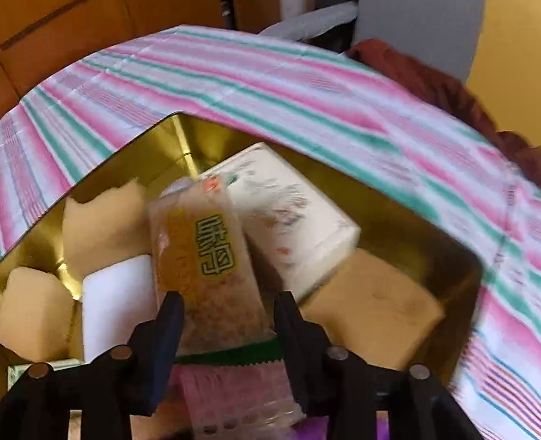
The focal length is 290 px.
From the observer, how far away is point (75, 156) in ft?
0.951

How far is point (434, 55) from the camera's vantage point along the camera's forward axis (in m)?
0.610

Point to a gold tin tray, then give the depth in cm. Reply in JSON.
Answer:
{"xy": [461, 266], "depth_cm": 14.7}

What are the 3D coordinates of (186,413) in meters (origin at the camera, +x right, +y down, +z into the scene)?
(-0.040, 0.103, 0.119)

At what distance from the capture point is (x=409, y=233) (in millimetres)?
168

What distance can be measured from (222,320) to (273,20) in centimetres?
138.8

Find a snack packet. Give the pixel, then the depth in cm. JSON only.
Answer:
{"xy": [207, 266], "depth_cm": 12.8}

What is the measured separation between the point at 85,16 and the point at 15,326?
2.645ft

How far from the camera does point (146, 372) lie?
0.220ft

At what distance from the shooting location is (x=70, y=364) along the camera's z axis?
12.0 cm

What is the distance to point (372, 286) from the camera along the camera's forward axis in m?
0.156

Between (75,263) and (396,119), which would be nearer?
(75,263)

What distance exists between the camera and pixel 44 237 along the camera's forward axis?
0.178 m

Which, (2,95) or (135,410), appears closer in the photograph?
(135,410)

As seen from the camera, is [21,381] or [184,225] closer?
[21,381]

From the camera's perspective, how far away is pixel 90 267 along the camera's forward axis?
17.2 cm

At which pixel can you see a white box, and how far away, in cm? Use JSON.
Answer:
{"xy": [290, 220], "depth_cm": 15.9}

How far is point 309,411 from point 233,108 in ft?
1.030

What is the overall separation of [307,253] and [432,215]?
13.3 cm

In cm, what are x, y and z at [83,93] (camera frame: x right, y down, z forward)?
(-33.0, -23.6, 39.7)
